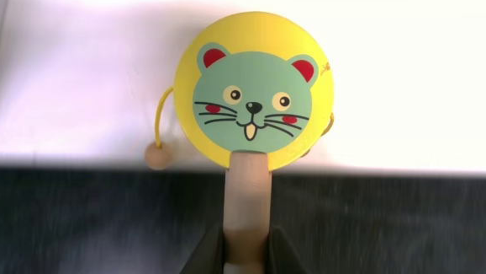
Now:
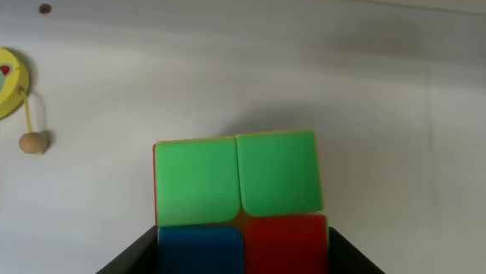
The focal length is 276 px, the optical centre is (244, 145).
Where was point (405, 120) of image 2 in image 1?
out of view
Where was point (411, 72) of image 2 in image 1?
out of view
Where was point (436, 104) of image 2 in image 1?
out of view
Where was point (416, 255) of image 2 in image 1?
out of view
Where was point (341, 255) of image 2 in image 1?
on the gripper
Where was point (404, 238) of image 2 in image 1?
out of view
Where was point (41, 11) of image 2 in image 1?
out of view
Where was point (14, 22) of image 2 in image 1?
out of view
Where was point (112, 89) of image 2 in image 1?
out of view
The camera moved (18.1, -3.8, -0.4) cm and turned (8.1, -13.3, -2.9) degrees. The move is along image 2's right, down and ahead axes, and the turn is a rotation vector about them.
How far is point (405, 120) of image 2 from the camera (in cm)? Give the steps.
In image 1: out of view, so can't triangulate
Estimated depth ≈ 17.4 cm
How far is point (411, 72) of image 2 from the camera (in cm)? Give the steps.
In image 1: out of view, so can't triangulate
Estimated depth ≈ 18.5 cm
